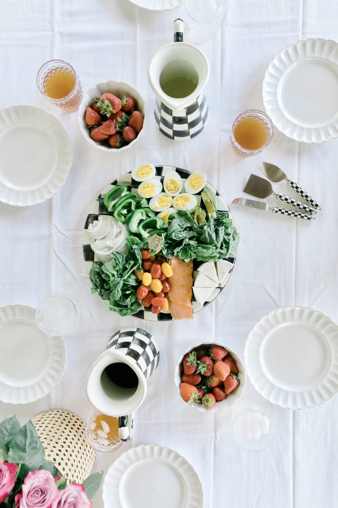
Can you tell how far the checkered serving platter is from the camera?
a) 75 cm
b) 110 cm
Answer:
b)
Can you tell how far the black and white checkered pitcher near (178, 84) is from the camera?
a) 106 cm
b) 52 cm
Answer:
a)
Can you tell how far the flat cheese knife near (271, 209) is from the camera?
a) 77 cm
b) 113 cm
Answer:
b)
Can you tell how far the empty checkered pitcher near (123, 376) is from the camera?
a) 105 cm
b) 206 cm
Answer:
a)
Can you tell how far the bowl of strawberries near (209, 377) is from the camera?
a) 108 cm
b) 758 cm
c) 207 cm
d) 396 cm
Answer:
a)
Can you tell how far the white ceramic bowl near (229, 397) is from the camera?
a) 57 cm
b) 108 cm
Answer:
b)
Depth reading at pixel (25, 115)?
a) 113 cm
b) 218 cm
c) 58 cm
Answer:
a)
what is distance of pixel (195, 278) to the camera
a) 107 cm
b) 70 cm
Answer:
a)
